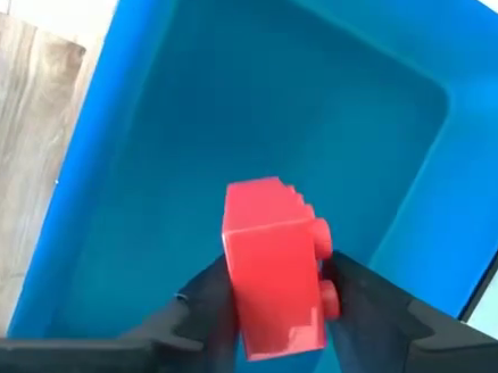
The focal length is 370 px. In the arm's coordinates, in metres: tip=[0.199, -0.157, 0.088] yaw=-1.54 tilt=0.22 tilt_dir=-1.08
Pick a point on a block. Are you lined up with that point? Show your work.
Block: at (275, 270)
Where the gripper would land: (287, 269)
Offset right in the picture ≈ -0.010 m
Offset up in the picture ≈ 0.011 m
Picture right, in the arm's axes = (cos(yaw), sin(yaw)) = (cos(-1.54), sin(-1.54)) = (0.031, -1.000)
Picture up, in the arm's axes = (-sin(yaw), cos(yaw)) = (1.000, 0.031)
Move = offset right × picture right + offset up × picture up = -0.010 × (0.031, -1.000) + 0.011 × (1.000, 0.031) = (0.011, 0.010) m
Target = tip + move = (0.199, -0.157) + (0.011, 0.010) = (0.210, -0.147) m
Length of the move = √(0.011² + 0.010²) = 0.015 m
Lined up (within 0.02 m)? 0.015 < 0.02, so yes
